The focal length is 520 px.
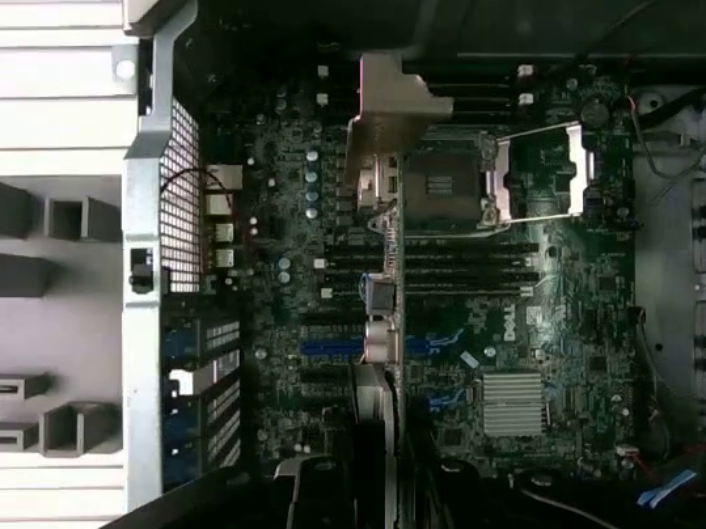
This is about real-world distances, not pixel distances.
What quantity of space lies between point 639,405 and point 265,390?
0.269 m

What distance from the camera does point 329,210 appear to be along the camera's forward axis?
37.3cm

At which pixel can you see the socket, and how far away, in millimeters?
(452,180), 373 millimeters

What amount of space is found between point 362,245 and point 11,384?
0.268m

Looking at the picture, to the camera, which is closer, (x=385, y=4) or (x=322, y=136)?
(x=385, y=4)

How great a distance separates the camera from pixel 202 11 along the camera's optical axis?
0.254 metres

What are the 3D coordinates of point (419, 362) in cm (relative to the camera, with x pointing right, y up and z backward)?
(4.8, -7.0, -36.9)

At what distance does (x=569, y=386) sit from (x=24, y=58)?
483 mm

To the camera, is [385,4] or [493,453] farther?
[493,453]

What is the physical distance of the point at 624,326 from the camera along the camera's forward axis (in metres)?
0.370

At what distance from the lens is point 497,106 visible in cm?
37.4

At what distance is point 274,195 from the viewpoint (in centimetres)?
37.4

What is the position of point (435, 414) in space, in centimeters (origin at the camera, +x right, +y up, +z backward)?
(5.9, -10.7, -36.6)

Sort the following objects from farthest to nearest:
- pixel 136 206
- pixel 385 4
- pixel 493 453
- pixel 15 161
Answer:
pixel 15 161 > pixel 493 453 > pixel 385 4 > pixel 136 206

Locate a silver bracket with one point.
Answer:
(385, 122)

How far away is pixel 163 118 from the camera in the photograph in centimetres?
24.2

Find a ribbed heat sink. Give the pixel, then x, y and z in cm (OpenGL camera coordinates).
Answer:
[514, 402], at (11.4, -9.8, -36.2)

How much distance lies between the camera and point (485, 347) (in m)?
0.369

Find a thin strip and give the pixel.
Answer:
(400,310)

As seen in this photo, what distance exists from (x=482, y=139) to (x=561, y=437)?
0.222 meters

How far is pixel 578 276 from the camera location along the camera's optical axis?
37.2 cm
